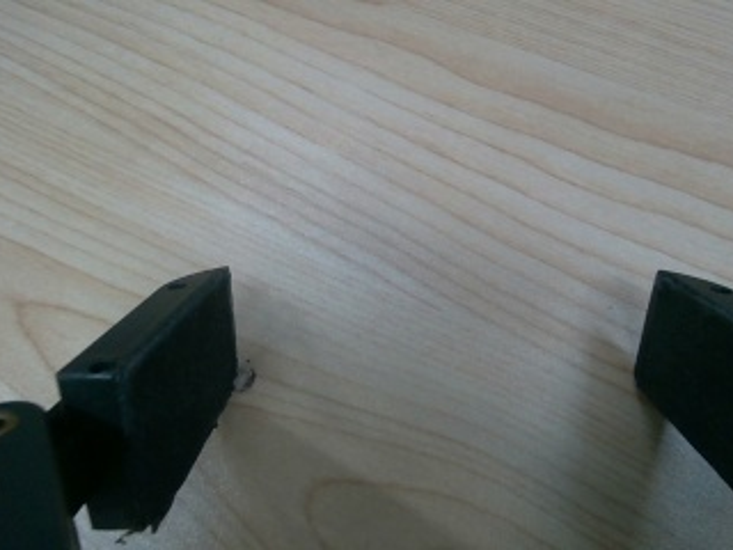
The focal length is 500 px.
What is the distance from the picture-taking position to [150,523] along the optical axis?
0.065 meters

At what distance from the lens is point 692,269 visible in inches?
4.37

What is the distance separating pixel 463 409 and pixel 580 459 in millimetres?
24

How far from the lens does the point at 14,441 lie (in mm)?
55

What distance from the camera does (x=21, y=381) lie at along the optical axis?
0.346 feet

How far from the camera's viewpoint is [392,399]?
0.330 feet

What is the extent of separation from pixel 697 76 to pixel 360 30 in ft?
0.321

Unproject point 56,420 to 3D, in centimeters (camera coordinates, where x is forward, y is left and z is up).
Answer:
(6.1, 3.7, -1.7)

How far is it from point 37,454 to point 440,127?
112 millimetres

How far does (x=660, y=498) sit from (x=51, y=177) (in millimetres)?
155

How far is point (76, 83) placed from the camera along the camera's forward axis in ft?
0.472

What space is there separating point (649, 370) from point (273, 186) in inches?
3.65

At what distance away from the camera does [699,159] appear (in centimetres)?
12.4

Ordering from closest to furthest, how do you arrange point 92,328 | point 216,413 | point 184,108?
point 216,413 → point 92,328 → point 184,108

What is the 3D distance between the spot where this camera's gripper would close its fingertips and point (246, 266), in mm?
42

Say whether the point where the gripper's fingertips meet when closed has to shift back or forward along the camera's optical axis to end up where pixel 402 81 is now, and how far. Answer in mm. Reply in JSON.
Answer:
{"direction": "forward", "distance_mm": 27}

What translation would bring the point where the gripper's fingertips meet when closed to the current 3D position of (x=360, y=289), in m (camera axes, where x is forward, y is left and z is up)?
(0.000, 0.015, 0.003)

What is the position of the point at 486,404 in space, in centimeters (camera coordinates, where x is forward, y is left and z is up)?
(9.9, -2.4, -2.6)

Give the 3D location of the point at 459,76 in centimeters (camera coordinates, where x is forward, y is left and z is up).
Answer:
(13.9, -2.6, 5.6)

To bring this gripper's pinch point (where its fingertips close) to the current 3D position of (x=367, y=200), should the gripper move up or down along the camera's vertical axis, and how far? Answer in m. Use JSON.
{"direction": "up", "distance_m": 0.025}

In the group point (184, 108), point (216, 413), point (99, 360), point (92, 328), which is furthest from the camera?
point (184, 108)

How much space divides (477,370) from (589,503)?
0.104ft

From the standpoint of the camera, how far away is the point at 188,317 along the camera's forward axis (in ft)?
0.244

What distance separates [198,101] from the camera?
139 millimetres

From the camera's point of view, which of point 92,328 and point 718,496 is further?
point 92,328

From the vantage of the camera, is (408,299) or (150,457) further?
(408,299)

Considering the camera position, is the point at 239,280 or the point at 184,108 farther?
the point at 184,108
